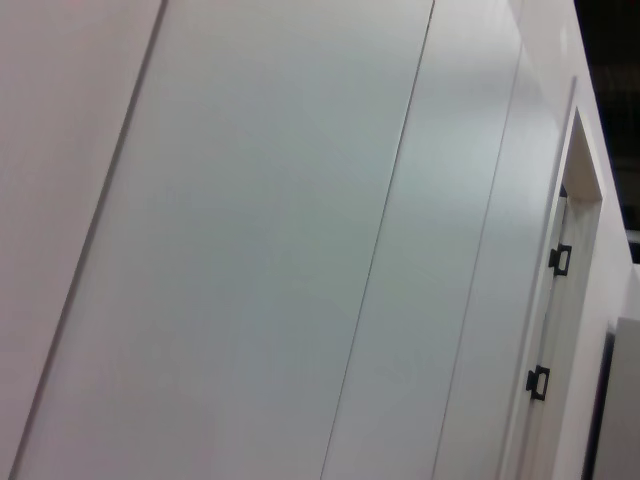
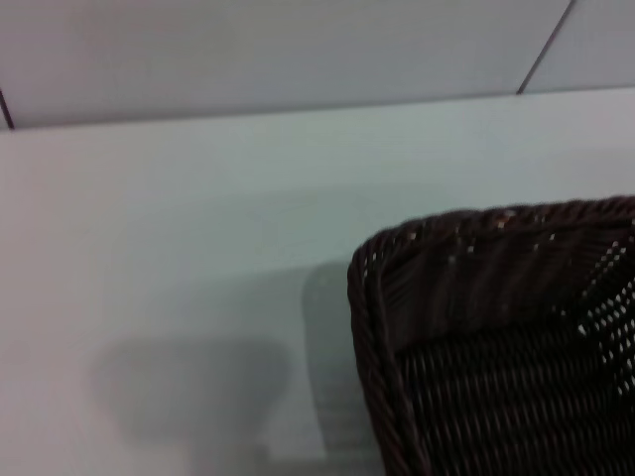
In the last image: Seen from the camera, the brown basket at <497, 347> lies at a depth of 42.4 centimeters.
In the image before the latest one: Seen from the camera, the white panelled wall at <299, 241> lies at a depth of 59.5 centimeters.
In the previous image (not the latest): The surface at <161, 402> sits 46.6 centimeters from the camera.
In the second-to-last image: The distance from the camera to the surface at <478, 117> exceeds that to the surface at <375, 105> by 29.5 centimeters.
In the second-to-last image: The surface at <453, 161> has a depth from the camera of 91.9 centimeters.
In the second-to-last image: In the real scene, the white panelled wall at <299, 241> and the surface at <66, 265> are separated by 25.3 centimeters, point to point.
